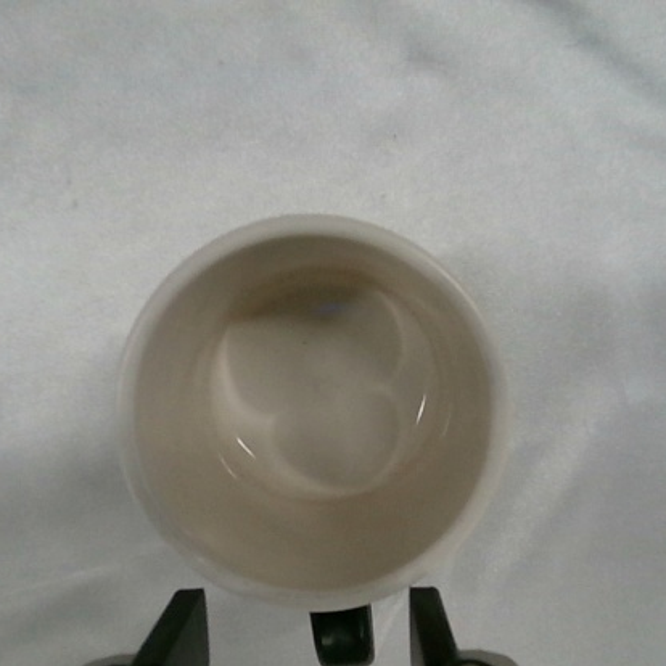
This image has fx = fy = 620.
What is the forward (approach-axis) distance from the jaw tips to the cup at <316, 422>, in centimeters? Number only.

6.4

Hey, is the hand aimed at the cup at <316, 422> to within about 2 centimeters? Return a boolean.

False

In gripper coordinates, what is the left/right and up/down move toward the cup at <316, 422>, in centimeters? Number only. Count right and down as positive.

(-0.1, -4.1)

